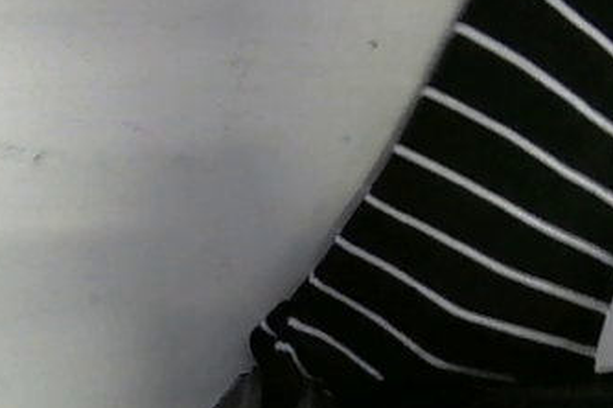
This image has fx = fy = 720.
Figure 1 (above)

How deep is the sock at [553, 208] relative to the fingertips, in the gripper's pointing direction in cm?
3.6 centimetres
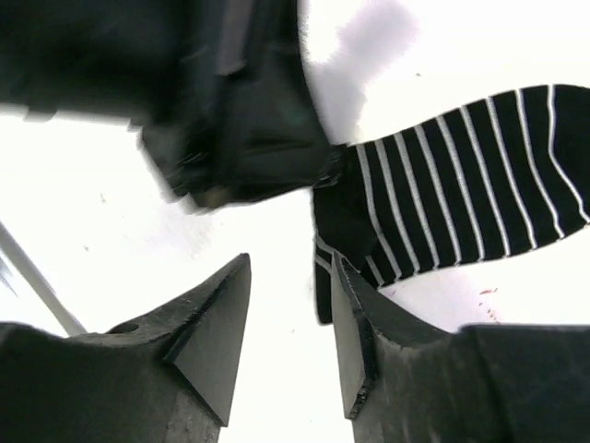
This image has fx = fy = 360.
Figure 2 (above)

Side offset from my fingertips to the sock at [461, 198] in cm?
Right 9.0 centimetres
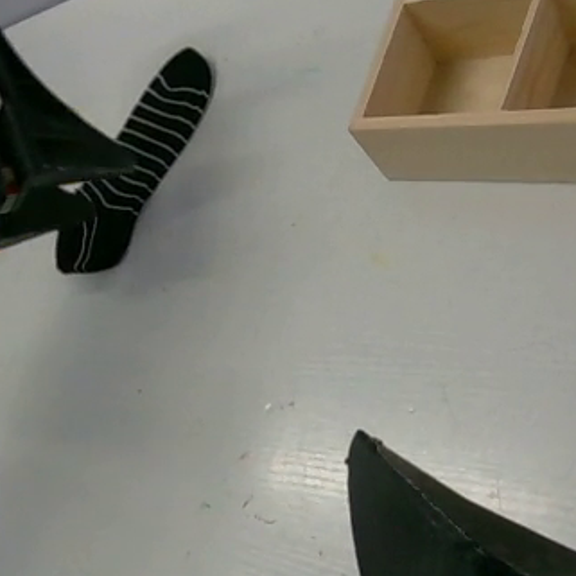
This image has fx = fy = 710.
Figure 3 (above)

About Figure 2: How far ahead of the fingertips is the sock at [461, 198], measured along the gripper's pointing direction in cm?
5.2 centimetres
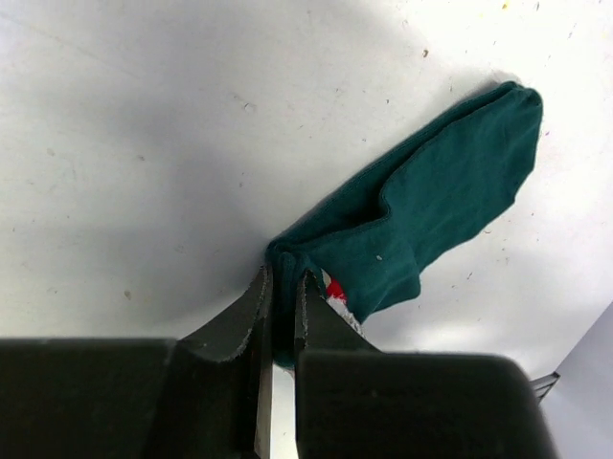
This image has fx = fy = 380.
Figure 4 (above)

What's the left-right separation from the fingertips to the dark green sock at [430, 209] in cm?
Right 6.8 centimetres
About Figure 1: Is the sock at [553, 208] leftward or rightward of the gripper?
Right
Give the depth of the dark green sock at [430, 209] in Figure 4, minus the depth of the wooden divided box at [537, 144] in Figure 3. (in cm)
-13.8 centimetres
